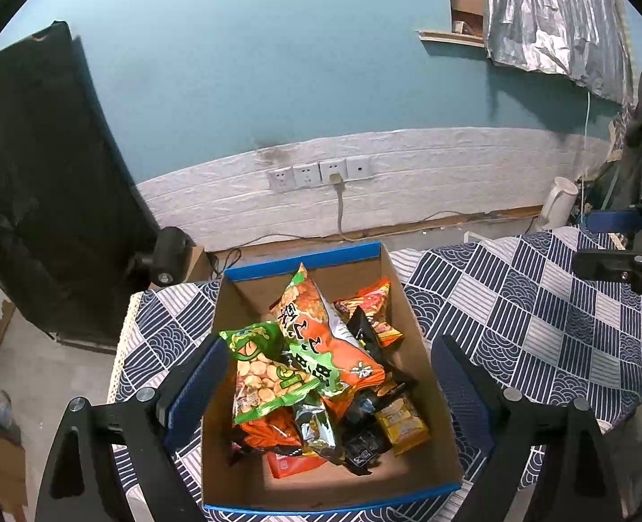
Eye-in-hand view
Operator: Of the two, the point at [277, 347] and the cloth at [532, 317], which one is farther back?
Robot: The cloth at [532, 317] is further.
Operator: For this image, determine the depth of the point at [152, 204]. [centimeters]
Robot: I'd say 89.2cm.
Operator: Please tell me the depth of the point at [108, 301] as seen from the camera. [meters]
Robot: 0.683m, roughly.
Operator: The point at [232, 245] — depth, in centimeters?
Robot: 107.1cm from the camera.
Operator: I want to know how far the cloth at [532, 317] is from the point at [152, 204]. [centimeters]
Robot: Straight line: 117.1cm.
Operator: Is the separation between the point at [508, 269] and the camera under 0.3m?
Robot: no
